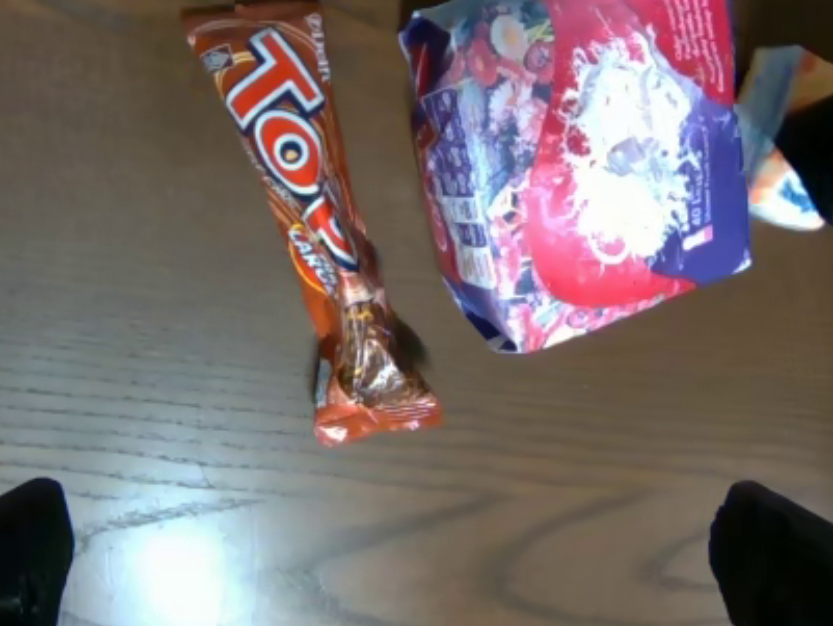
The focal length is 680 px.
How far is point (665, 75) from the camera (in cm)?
23.9
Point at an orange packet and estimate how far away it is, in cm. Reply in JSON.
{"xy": [256, 42], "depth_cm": 23.4}
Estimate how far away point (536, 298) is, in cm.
24.7
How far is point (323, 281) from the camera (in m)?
0.25
